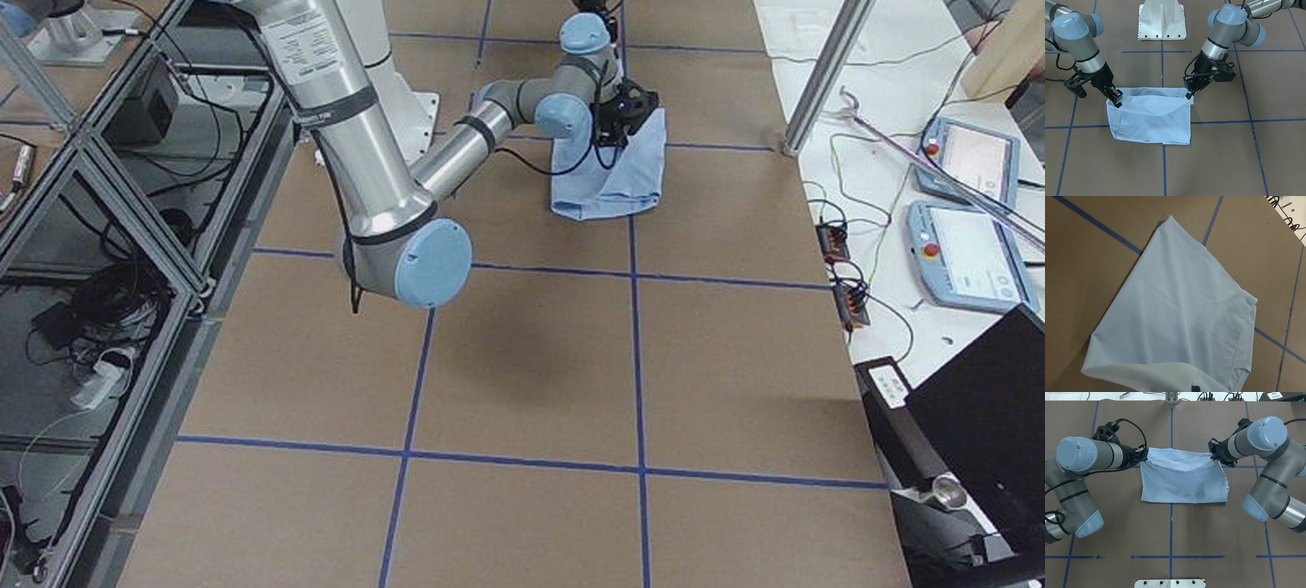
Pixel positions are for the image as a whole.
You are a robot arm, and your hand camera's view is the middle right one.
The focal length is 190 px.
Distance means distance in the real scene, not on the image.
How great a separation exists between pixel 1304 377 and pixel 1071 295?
2.095 ft

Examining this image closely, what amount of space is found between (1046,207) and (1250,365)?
491 millimetres

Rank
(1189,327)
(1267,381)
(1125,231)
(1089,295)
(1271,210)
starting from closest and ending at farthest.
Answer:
(1089,295), (1125,231), (1189,327), (1267,381), (1271,210)

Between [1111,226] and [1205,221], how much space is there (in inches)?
9.19

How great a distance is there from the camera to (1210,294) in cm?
42.0

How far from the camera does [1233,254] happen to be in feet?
1.600

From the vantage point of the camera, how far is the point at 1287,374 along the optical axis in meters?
0.506

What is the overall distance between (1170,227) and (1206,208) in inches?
5.55

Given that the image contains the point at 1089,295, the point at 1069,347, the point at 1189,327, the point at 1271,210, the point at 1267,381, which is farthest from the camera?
the point at 1271,210

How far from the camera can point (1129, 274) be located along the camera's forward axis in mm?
327

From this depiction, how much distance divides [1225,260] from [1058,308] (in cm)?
36.9

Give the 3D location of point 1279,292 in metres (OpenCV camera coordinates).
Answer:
(0.307, -0.008, 0.564)

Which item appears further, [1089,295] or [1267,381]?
[1267,381]

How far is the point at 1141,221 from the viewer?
36.1 centimetres

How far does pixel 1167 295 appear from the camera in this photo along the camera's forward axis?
35.8 cm

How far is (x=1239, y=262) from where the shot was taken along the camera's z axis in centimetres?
49.6

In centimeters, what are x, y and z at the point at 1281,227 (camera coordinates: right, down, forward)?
(36.3, -23.3, 65.0)

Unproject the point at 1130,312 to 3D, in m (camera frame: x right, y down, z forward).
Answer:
(-0.074, 0.029, 0.310)

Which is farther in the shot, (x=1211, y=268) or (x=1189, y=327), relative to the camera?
(x=1211, y=268)

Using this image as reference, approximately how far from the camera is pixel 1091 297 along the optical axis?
287 mm

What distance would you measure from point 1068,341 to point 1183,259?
25.3 cm

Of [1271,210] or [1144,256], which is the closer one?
[1144,256]

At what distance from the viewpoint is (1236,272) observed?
48.1 centimetres
